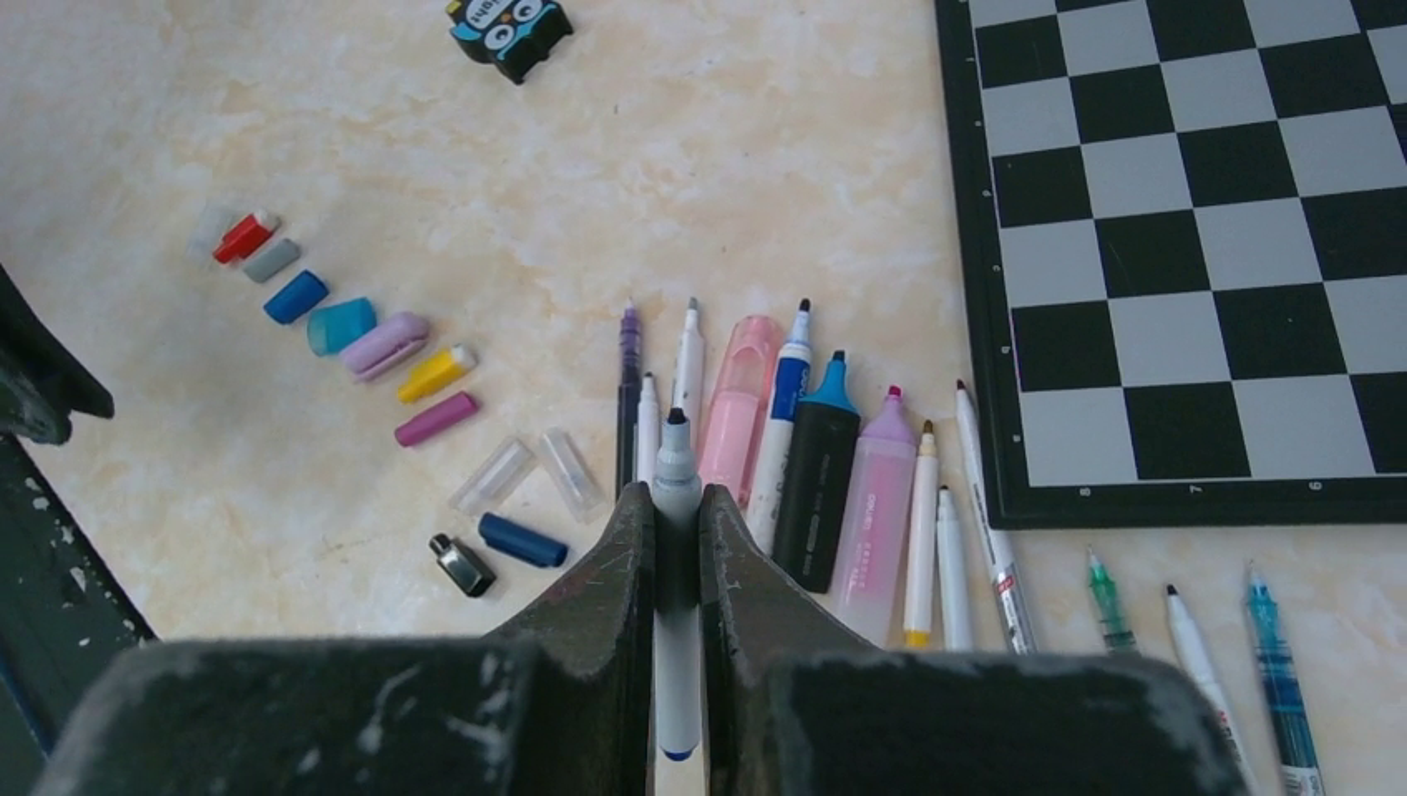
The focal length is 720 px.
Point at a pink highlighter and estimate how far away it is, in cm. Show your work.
Position in the image: (730, 435)
Opposite edges: (711, 403), (763, 414)
Apparent size = sqrt((763 - 711)^2 + (414 - 403)^2) = 53 px
True size ≈ 2.3 cm
Depth = focal length * true size / apparent size = 720 * 2.3 / 53 = 31.2 cm
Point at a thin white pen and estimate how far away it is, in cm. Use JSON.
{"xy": [949, 531], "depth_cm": 27.4}
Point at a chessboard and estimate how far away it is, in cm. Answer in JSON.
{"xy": [1180, 128], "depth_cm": 28.8}
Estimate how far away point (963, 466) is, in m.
0.286
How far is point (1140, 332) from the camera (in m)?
0.267
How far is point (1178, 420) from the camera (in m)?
0.255
